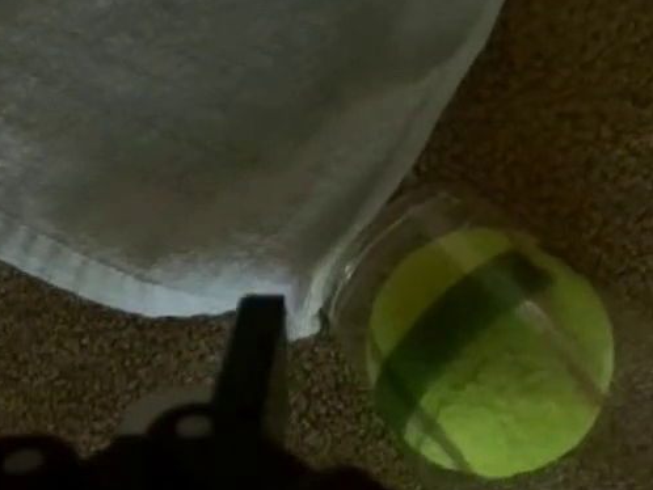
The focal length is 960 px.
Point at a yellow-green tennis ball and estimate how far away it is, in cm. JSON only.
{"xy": [487, 319], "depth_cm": 22.7}
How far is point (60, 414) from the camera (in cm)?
32.4
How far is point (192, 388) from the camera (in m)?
0.312
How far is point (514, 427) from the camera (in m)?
0.231
